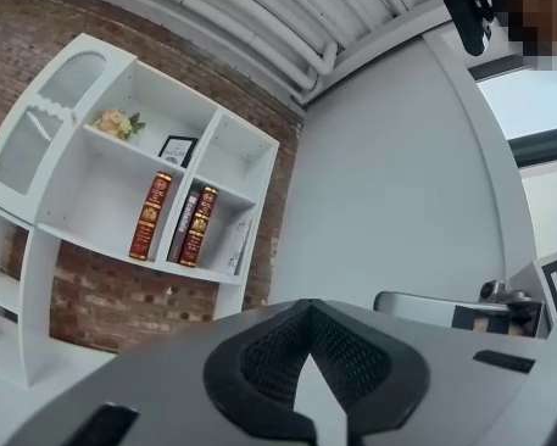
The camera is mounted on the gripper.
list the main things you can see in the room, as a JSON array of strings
["white shelving unit", "books", "flowers", "small framed sign", "brick wall", "ceiling pipes", "window"]
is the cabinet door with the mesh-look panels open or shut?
shut
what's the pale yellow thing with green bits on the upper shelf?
It's a small bunch of flowers, possibly artificial.
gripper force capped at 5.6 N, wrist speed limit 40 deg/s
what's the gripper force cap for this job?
5.6 N
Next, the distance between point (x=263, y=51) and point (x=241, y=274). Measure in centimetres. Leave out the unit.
124.1
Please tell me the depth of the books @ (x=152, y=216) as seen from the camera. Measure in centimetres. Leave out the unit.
52.1
